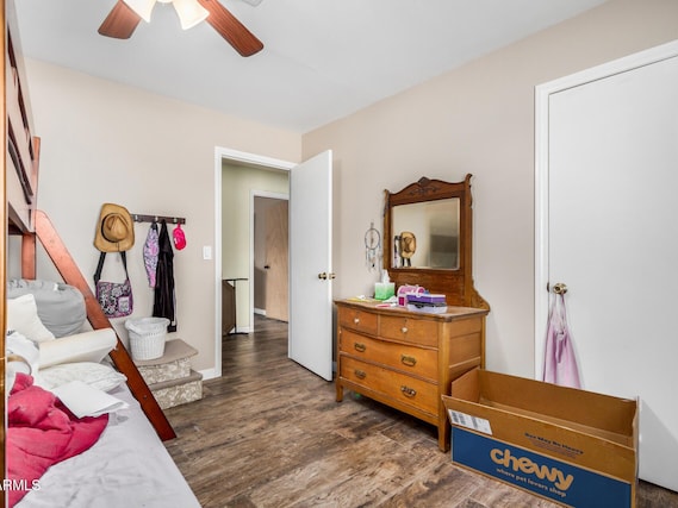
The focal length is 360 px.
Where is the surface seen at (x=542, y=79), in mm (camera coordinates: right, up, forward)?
(1216, 1045, 2172)

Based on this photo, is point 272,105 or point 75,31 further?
point 272,105

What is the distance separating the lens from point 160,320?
290 centimetres

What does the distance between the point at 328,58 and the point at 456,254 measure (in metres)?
1.62

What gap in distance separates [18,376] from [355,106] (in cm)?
301

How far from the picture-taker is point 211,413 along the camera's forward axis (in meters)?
2.58

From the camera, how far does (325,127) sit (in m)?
3.76

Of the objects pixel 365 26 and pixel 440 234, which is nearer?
pixel 365 26

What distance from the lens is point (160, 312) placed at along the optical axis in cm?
299

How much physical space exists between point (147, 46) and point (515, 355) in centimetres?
307

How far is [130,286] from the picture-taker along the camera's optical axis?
9.44ft

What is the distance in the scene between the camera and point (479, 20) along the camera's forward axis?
81.7 inches

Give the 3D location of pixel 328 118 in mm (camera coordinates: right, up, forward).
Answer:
(-107, 1349, 3605)

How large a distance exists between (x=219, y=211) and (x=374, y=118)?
166cm

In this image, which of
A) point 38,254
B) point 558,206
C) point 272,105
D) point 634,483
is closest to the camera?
point 634,483

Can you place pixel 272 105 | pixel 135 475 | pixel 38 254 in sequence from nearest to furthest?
pixel 135 475, pixel 38 254, pixel 272 105

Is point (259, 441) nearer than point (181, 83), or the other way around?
point (259, 441)

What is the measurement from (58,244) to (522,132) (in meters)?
2.92

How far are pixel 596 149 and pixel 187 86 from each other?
288 cm

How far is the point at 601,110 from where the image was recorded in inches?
77.4

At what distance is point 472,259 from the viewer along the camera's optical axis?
2503 millimetres

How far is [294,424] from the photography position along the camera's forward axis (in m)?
2.42

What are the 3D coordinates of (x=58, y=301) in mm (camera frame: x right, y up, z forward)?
(-1558, -265, 2012)
